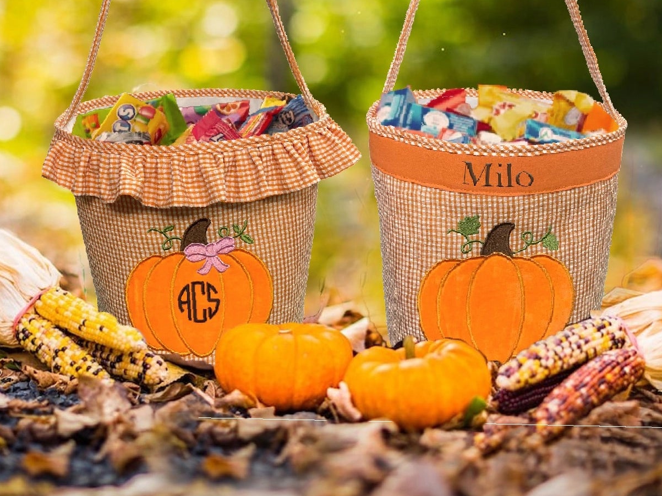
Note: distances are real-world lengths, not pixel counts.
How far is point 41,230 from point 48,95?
9.10 ft

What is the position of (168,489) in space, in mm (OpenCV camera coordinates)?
(-282, 418, 1726)

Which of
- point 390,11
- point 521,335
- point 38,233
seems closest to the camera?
point 521,335

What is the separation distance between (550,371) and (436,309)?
451mm

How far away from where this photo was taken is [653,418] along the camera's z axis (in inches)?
85.0

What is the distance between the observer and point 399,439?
2074 millimetres

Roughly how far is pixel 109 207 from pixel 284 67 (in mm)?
2904

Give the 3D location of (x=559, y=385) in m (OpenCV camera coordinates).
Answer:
(0.51, 0.31, 2.22)

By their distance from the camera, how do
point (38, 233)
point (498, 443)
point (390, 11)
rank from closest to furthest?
1. point (498, 443)
2. point (38, 233)
3. point (390, 11)

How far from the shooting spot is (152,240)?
260 centimetres

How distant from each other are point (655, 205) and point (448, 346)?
281 centimetres

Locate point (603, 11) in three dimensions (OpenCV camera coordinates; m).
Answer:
(1.75, -1.52, 6.25)

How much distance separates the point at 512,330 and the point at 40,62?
17.1ft

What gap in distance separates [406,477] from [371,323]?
1246 mm

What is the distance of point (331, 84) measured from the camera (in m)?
6.42

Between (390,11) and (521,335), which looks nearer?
(521,335)

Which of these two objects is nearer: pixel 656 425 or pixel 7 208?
pixel 656 425

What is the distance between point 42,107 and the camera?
22.8 ft

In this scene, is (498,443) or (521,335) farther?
(521,335)

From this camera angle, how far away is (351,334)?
9.11ft

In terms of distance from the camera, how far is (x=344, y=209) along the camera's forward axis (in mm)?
4500

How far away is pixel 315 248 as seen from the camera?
400 centimetres

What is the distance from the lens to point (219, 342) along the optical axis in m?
2.52
